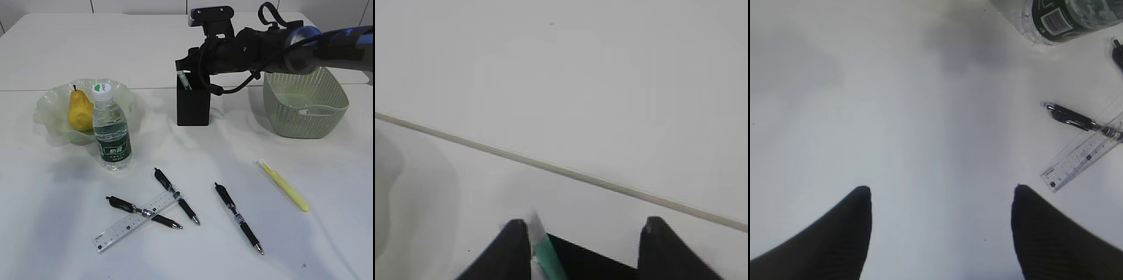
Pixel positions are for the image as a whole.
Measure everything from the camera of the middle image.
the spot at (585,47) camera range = 0.40 meters
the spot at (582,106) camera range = 0.35 meters
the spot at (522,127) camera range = 0.34 meters
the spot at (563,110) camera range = 0.35 meters
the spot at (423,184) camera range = 0.31 meters
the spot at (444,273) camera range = 0.26 meters
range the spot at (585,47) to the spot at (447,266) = 0.23 meters
